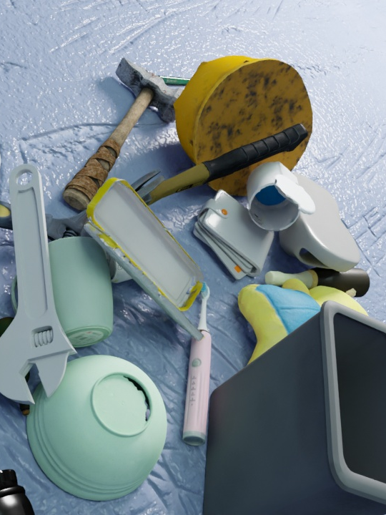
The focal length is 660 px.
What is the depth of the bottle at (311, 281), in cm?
96.8
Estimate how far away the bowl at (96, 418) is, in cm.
66.7
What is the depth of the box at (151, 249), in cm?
76.3
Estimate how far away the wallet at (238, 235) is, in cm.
93.9
